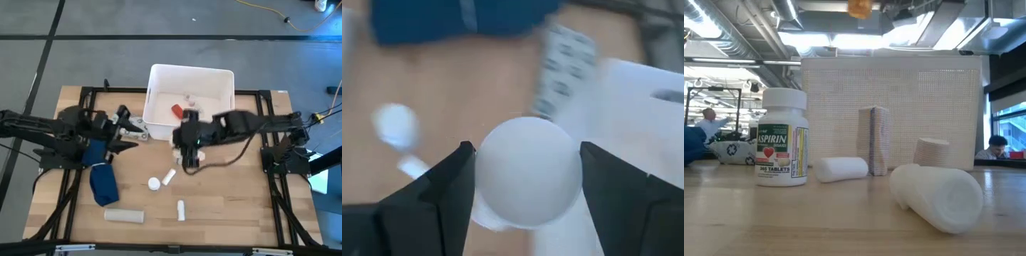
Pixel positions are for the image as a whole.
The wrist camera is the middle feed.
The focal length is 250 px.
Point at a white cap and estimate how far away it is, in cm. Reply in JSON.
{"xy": [525, 170], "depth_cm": 9.9}
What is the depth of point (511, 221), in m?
0.095
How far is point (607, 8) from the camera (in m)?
0.604
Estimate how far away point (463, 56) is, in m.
0.472
